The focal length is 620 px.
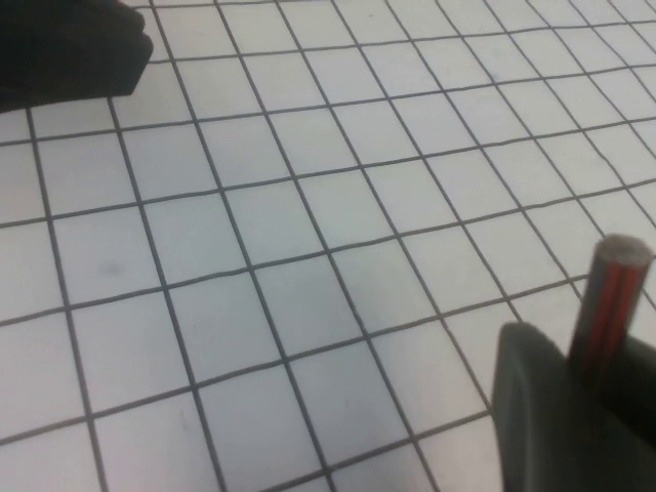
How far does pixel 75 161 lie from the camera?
11.12 inches

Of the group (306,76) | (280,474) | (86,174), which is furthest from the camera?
(306,76)

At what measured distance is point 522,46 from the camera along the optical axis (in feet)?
1.376

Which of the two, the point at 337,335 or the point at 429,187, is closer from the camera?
the point at 337,335

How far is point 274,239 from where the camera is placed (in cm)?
27.9

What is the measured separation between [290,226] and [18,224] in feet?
0.374

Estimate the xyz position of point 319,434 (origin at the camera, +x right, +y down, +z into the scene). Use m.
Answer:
(0.000, 0.068, 0.232)

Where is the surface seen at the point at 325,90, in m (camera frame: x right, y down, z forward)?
(0.003, -0.091, 0.346)

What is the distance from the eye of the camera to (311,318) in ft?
0.857

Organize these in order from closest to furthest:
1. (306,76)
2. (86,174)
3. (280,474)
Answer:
1. (280,474)
2. (86,174)
3. (306,76)

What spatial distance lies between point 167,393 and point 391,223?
13.5cm

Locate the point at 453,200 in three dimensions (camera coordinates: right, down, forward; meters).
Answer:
(0.070, -0.028, 0.325)

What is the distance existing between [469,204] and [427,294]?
0.070 m

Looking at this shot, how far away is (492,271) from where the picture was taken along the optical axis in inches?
11.84

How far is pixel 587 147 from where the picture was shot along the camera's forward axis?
1.219 ft

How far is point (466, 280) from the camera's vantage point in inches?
11.38

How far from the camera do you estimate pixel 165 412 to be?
225 millimetres

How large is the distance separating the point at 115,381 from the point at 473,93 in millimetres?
270

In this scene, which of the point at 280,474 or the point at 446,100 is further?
the point at 446,100

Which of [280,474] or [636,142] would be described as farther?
[636,142]

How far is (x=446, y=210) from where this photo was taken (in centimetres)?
31.9

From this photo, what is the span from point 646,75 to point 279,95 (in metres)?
0.259

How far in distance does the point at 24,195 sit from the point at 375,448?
180 millimetres
